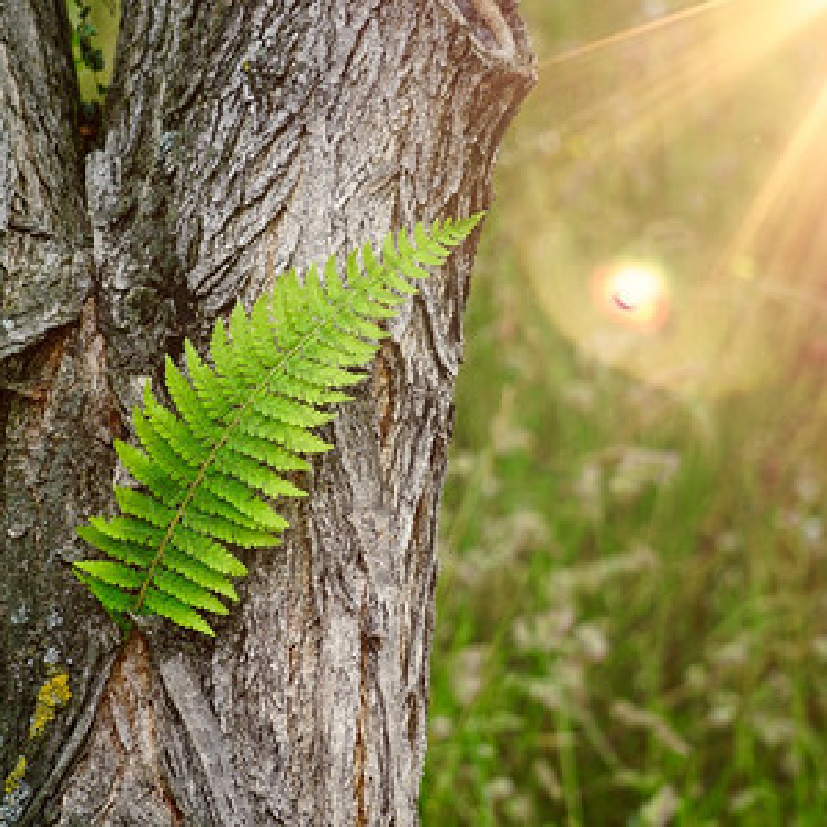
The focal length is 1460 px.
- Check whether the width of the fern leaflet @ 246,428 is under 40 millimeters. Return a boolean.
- false
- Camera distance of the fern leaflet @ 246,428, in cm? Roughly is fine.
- The fern leaflet @ 246,428 sits about 56 centimeters away.
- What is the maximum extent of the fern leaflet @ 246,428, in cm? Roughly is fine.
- It's about 20 centimeters long.
